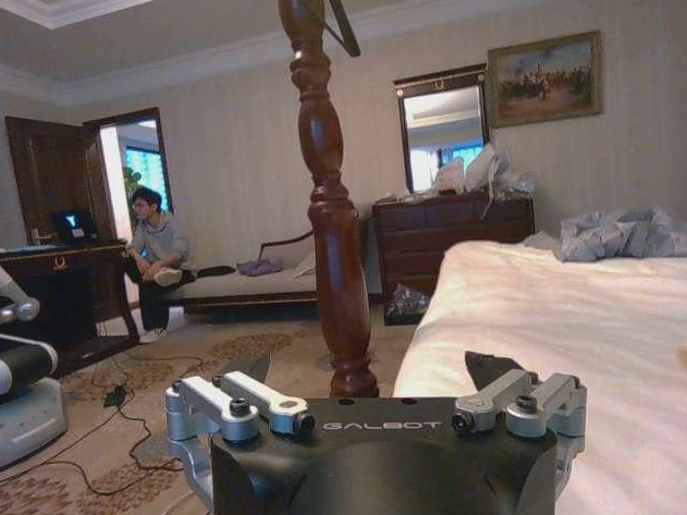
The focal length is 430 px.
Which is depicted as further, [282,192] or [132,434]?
[282,192]

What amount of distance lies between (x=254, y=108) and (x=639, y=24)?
9.916 ft

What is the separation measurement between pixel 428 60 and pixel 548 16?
903 millimetres

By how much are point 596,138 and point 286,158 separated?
2468mm

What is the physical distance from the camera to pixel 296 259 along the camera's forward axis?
12.531ft

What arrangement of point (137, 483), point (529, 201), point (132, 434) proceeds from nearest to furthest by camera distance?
point (137, 483)
point (132, 434)
point (529, 201)

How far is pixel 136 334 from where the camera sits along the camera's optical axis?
313.3 centimetres

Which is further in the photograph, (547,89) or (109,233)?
(109,233)

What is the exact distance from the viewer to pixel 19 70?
3.855m

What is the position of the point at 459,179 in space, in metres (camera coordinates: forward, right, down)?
(3.172, 0.862, -0.581)

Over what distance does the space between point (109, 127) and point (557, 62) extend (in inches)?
161.07

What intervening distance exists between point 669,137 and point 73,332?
4.455 meters

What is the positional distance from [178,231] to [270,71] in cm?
160.9

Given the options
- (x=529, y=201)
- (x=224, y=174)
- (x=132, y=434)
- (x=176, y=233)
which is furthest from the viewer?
(x=224, y=174)

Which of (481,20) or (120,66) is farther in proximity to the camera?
(120,66)

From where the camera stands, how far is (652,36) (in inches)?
118.68

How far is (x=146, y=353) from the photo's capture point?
2900 millimetres

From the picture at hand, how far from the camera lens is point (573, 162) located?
3.231 m

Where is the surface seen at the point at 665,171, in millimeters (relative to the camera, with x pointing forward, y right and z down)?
(3076, 2335, -624)

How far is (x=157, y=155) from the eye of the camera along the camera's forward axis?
14.168 feet

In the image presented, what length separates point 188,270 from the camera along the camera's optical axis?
348.9cm

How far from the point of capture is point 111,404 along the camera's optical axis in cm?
205.5

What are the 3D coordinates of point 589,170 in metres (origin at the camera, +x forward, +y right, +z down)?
(3.207, 1.853, -0.657)
